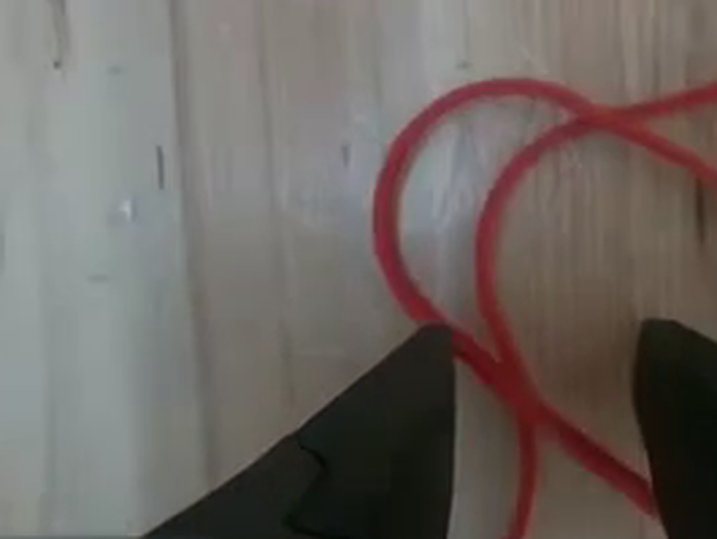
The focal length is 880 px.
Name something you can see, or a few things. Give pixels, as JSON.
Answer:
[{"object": "red rubber band", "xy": [691, 161]}]

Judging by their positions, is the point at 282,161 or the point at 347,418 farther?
the point at 282,161

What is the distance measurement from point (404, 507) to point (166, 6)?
75mm

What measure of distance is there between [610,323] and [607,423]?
0.042 ft

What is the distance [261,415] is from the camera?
4.75 inches

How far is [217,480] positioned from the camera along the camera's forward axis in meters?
0.12

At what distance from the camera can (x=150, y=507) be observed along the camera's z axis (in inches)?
5.02

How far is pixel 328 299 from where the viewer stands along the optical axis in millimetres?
116

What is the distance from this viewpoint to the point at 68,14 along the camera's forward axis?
0.12 meters

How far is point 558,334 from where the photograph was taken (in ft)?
0.35

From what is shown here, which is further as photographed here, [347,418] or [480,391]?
[480,391]

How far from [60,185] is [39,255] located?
0.41 inches

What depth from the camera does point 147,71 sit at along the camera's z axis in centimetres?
11.8

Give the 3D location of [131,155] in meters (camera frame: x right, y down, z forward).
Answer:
(-0.030, -0.015, 0.121)

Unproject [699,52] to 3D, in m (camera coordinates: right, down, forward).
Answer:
(0.040, -0.026, 0.098)

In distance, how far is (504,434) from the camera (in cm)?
11.2

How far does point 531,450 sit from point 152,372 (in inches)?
2.04
